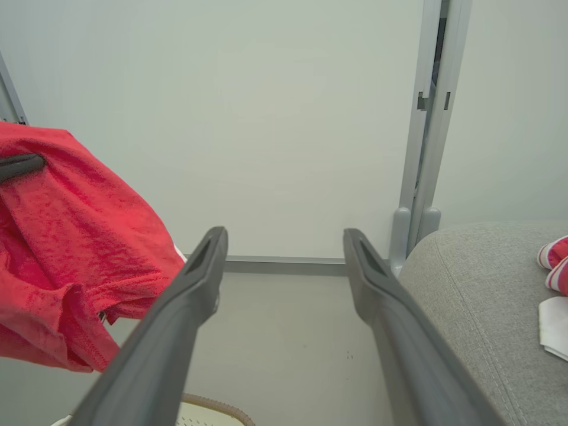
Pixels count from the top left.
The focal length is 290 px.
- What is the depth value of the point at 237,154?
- The estimated depth of the point at 237,154 from the camera is 26.6 in.
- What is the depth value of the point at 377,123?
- The estimated depth of the point at 377,123 from the camera is 24.0 in.
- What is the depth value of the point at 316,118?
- The estimated depth of the point at 316,118 from the camera is 24.3 in.
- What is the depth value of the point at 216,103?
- The estimated depth of the point at 216,103 from the camera is 24.7 in.
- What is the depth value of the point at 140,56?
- The estimated depth of the point at 140,56 from the camera is 23.5 in.
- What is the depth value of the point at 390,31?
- The estimated depth of the point at 390,31 from the camera is 20.9 in.
